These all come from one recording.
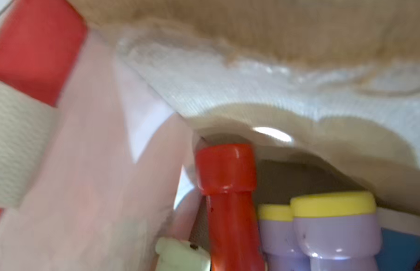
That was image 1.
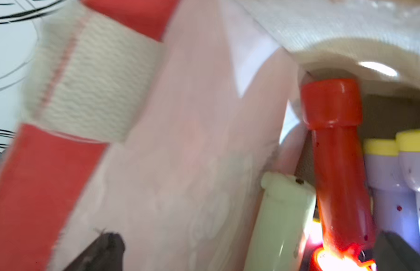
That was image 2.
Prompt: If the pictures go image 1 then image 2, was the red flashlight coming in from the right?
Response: no

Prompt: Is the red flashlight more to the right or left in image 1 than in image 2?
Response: left

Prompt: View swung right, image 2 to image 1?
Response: yes

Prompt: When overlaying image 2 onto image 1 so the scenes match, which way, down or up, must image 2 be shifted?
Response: down

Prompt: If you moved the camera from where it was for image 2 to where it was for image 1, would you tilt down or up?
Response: up

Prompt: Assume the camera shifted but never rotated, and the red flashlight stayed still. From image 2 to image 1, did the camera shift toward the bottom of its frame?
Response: no

